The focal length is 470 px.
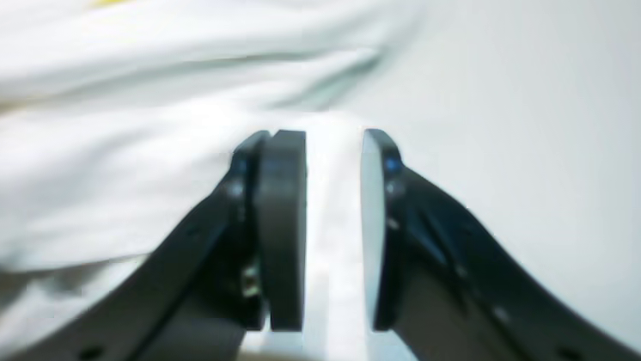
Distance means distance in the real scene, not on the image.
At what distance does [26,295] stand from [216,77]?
129mm

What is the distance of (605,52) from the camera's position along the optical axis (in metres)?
0.24

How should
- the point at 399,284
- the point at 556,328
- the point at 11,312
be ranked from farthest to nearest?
1. the point at 11,312
2. the point at 399,284
3. the point at 556,328

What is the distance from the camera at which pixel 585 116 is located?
0.23m

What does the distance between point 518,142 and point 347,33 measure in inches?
4.28

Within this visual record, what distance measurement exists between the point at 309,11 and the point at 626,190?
7.36 inches

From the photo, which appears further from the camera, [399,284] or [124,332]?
[399,284]

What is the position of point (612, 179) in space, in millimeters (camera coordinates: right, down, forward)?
(142, -1, 218)

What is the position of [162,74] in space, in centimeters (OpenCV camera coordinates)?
(-8.0, -5.5, 25.1)

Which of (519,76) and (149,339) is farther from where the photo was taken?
(519,76)

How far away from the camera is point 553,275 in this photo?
0.20 metres

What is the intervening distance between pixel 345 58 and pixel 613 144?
0.469 ft

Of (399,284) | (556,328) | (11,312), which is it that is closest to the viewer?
(556,328)

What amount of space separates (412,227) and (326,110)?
165 mm

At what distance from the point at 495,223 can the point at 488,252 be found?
0.15 m

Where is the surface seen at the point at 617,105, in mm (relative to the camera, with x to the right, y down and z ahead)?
(153, -39, 231)

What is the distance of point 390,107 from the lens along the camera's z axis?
0.793 ft

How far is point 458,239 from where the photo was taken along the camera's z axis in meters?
0.08

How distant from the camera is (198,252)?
79 mm

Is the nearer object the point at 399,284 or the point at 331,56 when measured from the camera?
the point at 399,284

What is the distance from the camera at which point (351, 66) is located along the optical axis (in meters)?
0.25

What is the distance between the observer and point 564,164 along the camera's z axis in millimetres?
223

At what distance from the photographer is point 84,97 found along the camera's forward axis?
0.811 ft
